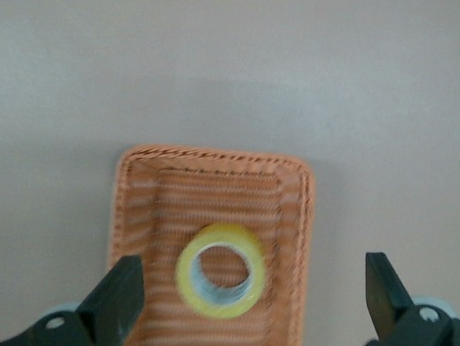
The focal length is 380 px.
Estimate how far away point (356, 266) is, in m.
0.53
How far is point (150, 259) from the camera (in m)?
0.52
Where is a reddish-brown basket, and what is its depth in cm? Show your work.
Location: (173, 189)
Opposite edges: (110, 247), (307, 263)
Size in pixels = √((307 − 110)² + (263 − 247)²) = 198 px
Physical size ≈ 24.4 cm
Distance from the camera = focal length × physical size / size in pixels = 380 × 24.4 / 198 = 46.8 cm
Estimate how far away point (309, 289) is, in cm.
52.9
